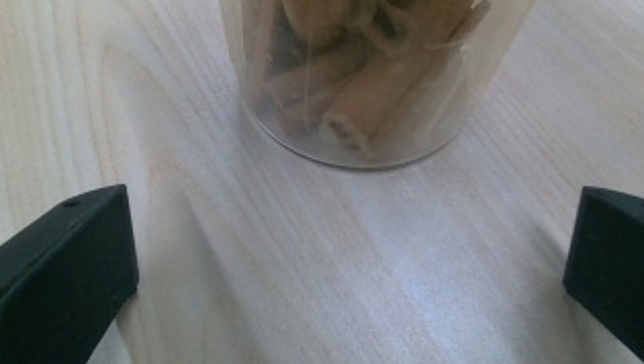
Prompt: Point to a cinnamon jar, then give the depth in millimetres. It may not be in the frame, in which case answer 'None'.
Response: [379, 41], 78 mm

